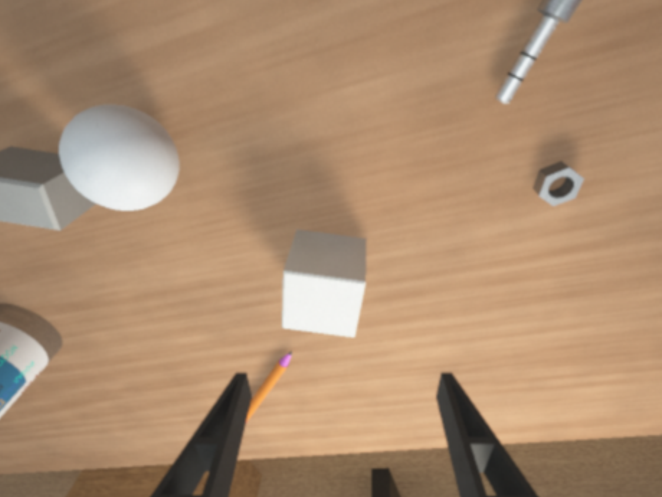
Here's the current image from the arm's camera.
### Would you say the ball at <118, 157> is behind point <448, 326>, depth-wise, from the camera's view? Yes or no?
No

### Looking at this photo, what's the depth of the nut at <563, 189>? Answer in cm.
About 16.1 cm

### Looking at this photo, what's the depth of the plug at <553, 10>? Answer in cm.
About 11.9 cm

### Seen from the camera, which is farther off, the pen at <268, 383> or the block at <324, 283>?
The pen

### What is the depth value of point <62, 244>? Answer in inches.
About 8.4 in

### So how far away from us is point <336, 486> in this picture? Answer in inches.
About 70.7 in

